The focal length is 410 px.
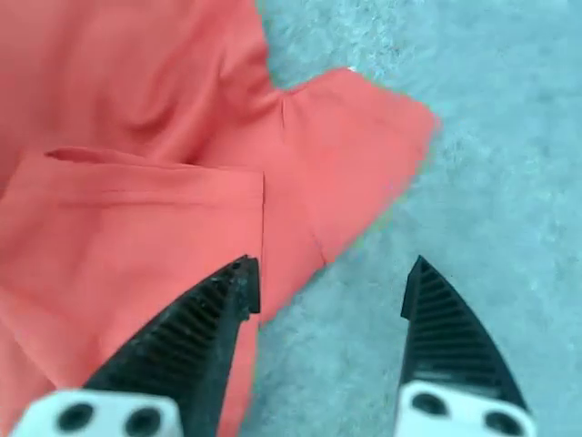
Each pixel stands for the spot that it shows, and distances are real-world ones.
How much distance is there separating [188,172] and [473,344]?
0.511 feet

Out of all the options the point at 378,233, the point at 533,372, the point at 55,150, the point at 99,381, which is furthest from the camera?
the point at 533,372

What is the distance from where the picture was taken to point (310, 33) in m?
0.21

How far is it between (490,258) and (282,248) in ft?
0.45

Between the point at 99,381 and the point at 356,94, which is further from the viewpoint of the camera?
the point at 356,94

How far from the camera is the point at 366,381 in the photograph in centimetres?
26.3

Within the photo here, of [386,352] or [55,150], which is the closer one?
[55,150]

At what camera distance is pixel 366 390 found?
0.26 metres

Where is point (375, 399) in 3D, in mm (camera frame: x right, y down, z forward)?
(57, 120, 267)

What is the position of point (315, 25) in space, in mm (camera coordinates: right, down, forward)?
(15, -94, 208)

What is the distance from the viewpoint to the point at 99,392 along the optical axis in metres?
0.08

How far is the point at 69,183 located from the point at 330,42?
5.72 inches

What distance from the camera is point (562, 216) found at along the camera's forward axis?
0.27 m

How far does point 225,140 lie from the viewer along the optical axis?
21.3cm

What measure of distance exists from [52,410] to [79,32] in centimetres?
17.0

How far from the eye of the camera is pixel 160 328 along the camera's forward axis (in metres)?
0.10

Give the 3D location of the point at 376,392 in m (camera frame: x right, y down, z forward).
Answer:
(0.058, 0.116, 0.266)

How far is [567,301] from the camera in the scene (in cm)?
28.7

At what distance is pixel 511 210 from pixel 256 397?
0.634 feet

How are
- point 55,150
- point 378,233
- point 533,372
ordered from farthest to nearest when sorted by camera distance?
point 533,372 > point 378,233 > point 55,150

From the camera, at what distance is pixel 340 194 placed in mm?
230

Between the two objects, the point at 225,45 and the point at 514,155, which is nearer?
the point at 225,45
